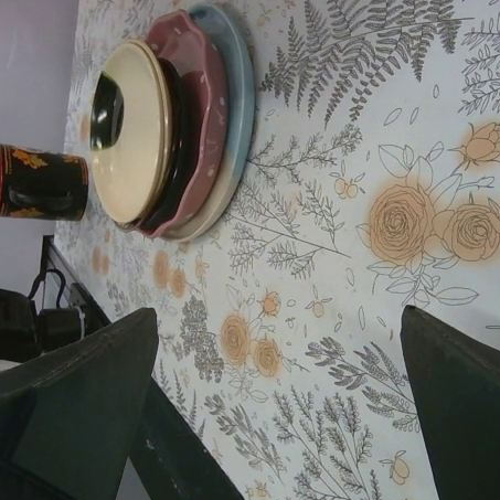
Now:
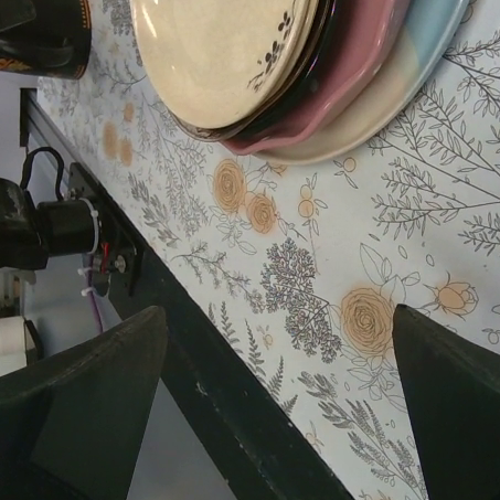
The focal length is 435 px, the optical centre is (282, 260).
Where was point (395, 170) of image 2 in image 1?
[236, 231]
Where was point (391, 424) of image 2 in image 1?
[254, 416]
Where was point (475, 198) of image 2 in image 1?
[270, 236]
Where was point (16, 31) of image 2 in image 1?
[33, 189]
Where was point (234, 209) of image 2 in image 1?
[164, 285]
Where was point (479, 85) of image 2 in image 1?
[263, 172]
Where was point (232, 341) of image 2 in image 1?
[167, 391]
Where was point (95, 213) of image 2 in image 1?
[82, 315]
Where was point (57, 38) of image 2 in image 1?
[63, 191]
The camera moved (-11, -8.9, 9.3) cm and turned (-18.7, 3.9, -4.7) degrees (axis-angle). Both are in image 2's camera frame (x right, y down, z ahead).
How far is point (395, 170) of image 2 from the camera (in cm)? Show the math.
Match in image 1: (236, 231)
Lens distortion: small
Without the rotation = (236, 231) rotated by (18.7, -3.9, 4.7) degrees = (210, 73)
Parallax in x = 210 - 395 = -185 px
Pixels from centre = 210 - 282 = -72 px
Depth = (focal length * move right - pixels from centre * move ahead) / parallax = (435 * (-11) - (-72) * 9.3) / (-185) = (-4785 - (-669.6)) / (-185) = -4115.4 / (-185) = 22.2 cm
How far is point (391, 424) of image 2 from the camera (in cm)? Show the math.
Match in image 1: (254, 416)
Lens distortion: small
Without the rotation = (254, 416) rotated by (18.7, -3.9, 4.7) degrees = (220, 265)
Parallax in x = 220 - 391 = -171 px
Pixels from centre = 220 - 282 = -62 px
Depth = (focal length * move right - pixels from centre * move ahead) / parallax = (435 * (-11) - (-62) * 9.3) / (-171) = (-4785 - (-576.6)) / (-171) = -4208.4 / (-171) = 24.6 cm
